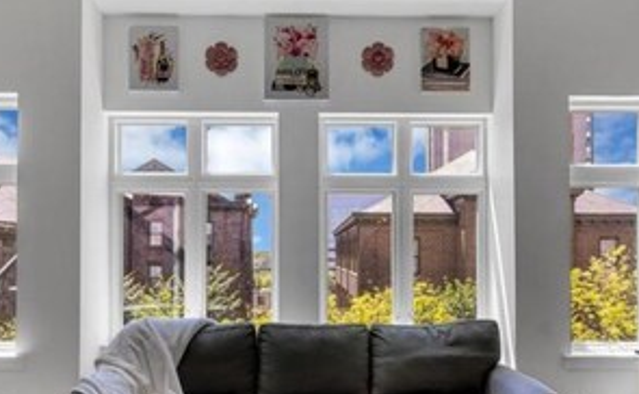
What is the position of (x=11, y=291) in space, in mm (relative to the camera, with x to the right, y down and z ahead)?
(-1840, 565, 4185)

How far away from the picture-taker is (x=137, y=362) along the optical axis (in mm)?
3623

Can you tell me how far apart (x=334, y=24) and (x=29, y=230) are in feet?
7.26

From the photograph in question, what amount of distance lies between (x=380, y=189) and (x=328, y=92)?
0.70 metres

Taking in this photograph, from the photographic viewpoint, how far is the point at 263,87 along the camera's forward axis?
4.40 meters

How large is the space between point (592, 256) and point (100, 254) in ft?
9.93

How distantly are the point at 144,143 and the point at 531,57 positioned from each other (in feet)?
8.03

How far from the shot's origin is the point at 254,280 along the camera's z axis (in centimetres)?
444

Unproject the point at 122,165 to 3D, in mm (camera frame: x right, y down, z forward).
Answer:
(-1263, -198, 4503)

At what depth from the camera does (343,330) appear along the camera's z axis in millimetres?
3970

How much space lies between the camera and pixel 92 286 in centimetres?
417

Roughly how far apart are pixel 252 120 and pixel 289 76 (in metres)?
0.36

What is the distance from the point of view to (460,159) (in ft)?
15.0

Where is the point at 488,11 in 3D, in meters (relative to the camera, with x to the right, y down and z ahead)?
(1.05, -1.16, 4.44)

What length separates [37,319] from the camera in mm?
4008

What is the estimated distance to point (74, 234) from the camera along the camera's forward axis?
158 inches

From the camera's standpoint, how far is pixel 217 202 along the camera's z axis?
448 cm

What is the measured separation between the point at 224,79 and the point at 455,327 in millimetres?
2059
